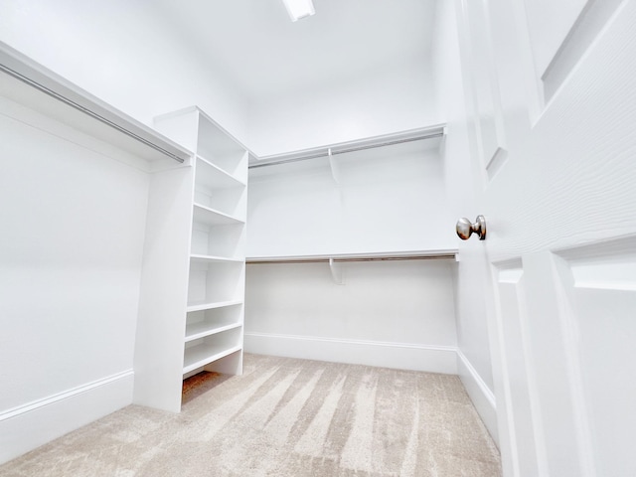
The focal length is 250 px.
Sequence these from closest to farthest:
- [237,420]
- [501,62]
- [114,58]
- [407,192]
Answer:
[501,62] → [237,420] → [114,58] → [407,192]

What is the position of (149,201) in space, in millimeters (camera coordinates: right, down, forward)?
(-1105, -244, 1629)

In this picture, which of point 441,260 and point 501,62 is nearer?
point 501,62

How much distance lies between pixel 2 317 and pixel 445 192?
2666mm

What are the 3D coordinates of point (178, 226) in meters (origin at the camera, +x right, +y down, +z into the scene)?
(-0.85, -0.08, 1.51)

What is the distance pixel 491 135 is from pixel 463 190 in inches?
40.8

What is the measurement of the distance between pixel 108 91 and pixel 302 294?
6.51 feet

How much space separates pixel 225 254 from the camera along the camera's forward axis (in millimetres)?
2014

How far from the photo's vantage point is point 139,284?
5.15ft

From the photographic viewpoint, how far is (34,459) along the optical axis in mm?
1010

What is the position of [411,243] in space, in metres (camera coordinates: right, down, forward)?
(0.80, 0.05, 2.13)

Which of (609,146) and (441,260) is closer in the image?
(609,146)

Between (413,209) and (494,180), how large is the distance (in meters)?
1.67

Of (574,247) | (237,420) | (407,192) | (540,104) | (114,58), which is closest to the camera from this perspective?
(574,247)

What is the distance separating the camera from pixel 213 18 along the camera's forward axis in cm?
199

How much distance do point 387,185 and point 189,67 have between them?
6.49 ft

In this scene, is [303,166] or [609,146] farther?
[303,166]

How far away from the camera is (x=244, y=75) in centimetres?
253

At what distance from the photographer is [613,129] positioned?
8.8 inches

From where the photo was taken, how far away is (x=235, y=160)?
6.75ft

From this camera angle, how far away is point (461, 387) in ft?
5.31

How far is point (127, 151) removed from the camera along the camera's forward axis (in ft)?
5.01

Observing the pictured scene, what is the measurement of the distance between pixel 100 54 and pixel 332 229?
6.41 ft
